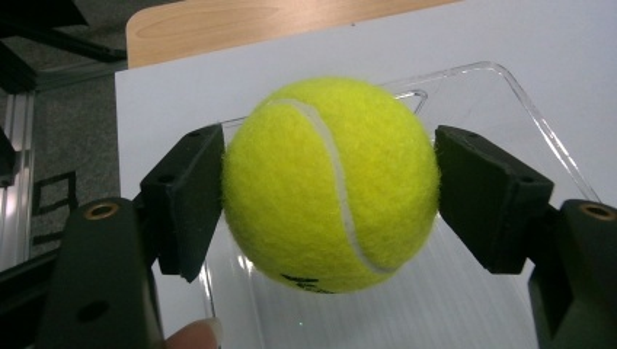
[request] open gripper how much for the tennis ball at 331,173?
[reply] approx. 5.4 centimetres
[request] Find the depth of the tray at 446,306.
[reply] approx. 17.7 centimetres
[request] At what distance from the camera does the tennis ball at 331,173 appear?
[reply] approx. 6.4 centimetres
